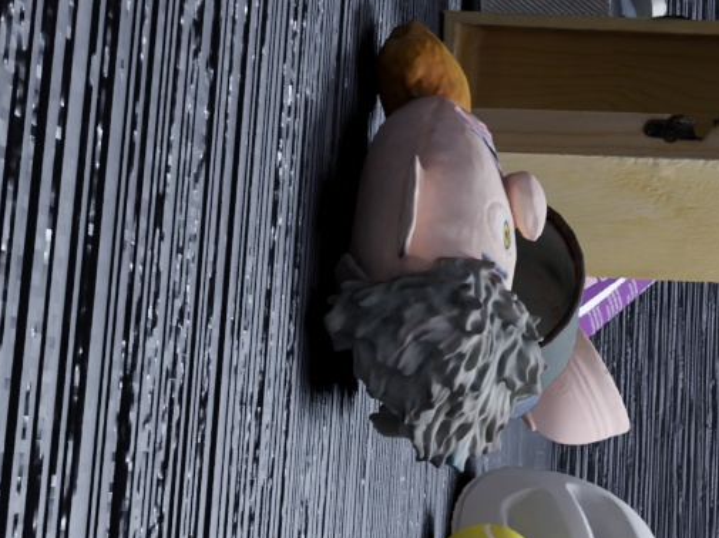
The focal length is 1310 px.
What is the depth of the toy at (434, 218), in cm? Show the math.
Opposite edges: (439, 39), (431, 464)
Actual size ~ 15.8 cm
Apparent size = sqrt((439 - 431)**2 + (464 - 39)**2) = 425 px
Distance from the camera = focal length * actual size / apparent size = 1310 * 15.8 / 425 = 48.7 cm
